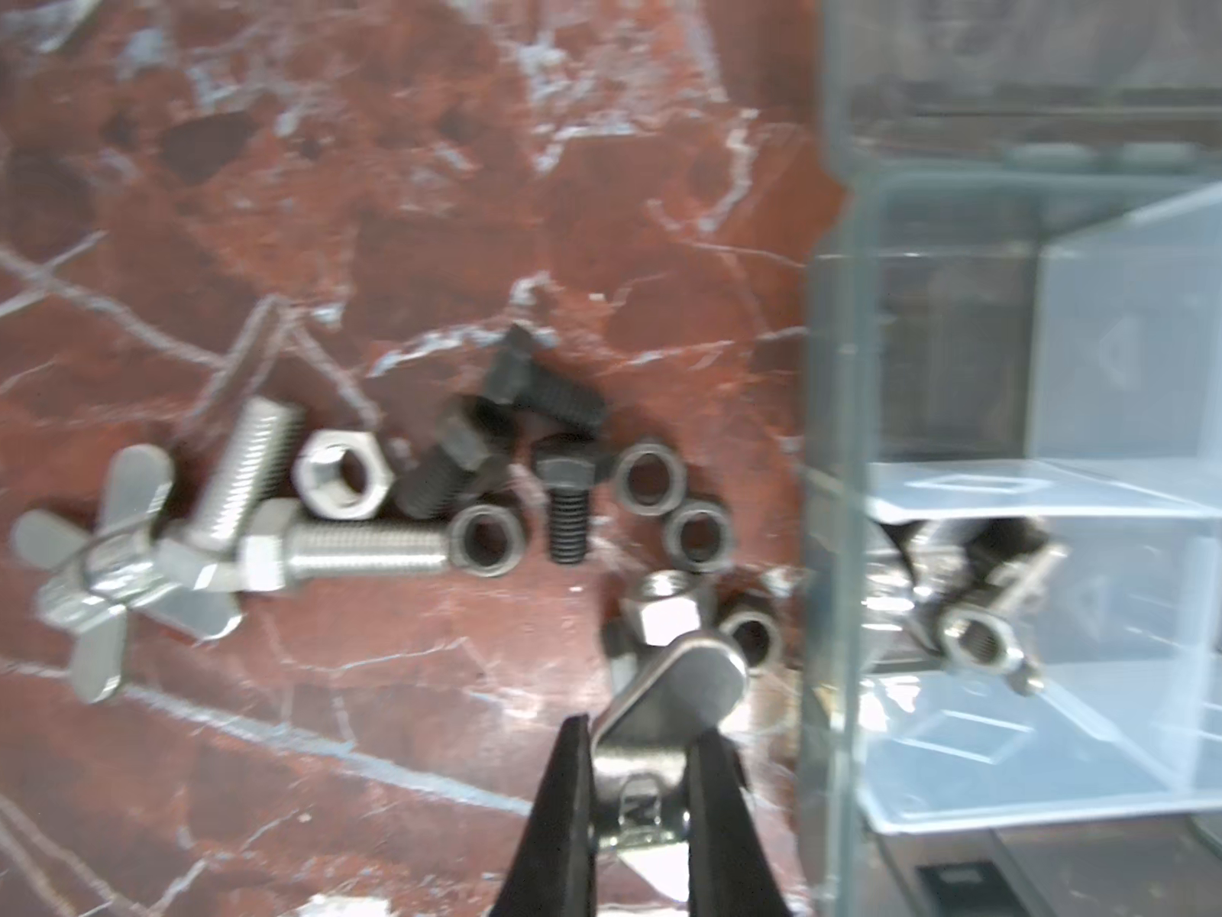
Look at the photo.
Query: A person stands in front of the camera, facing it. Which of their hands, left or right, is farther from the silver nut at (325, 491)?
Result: left
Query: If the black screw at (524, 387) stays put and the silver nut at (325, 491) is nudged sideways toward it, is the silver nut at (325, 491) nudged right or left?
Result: right
